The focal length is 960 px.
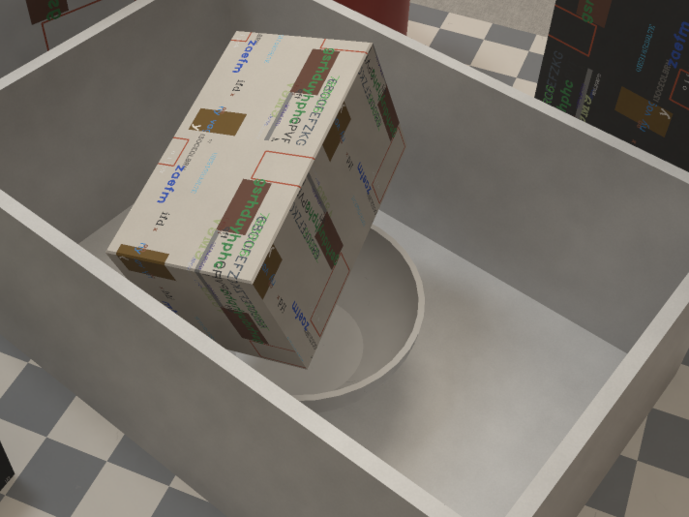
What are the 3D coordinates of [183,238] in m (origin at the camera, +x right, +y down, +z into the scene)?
(-0.063, -0.008, 0.375)

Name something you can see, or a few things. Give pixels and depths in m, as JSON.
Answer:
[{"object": "box", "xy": [266, 194], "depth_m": 0.377}]

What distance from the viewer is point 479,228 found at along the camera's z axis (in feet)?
1.663

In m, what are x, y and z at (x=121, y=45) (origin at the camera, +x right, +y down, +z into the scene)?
(-0.111, -0.106, 0.480)

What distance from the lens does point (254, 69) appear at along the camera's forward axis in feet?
1.377

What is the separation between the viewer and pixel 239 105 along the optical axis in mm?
410

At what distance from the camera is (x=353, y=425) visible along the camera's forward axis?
457 millimetres

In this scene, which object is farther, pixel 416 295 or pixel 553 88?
pixel 553 88

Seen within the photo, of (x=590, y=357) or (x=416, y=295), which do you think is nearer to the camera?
(x=416, y=295)

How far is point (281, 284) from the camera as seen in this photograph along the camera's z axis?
14.73 inches

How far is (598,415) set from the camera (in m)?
0.326

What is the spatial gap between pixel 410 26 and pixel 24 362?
35.9cm

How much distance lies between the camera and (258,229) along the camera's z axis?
36.7 centimetres

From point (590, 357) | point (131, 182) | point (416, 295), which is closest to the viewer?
point (416, 295)

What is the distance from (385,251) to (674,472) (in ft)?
0.565

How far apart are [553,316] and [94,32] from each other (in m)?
0.271

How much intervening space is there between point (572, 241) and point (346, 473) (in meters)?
0.201

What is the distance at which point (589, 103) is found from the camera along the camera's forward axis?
504 millimetres
